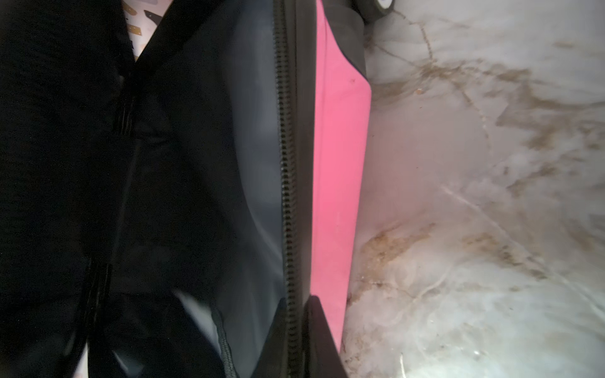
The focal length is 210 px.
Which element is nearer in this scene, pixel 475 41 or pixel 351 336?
pixel 475 41

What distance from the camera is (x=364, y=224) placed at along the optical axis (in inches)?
6.79

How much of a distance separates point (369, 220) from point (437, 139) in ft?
0.236

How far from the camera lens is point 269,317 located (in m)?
0.172

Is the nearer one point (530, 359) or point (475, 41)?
point (530, 359)

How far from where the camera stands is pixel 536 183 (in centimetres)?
11.2

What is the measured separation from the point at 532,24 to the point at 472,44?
26 mm

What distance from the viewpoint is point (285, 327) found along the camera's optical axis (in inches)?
2.79

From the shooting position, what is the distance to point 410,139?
156 mm

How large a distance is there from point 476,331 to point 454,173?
0.087 m

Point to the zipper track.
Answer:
[286,164]

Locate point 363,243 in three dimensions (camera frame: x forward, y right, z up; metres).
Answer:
(0.171, 0.053, -0.043)

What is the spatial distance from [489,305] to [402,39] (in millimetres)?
180

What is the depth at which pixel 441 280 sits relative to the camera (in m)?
0.135

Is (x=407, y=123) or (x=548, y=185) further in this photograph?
(x=407, y=123)

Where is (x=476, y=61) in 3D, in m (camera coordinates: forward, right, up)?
(0.135, 0.114, 0.075)

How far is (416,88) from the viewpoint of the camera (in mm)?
157

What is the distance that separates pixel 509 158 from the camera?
12.0 centimetres
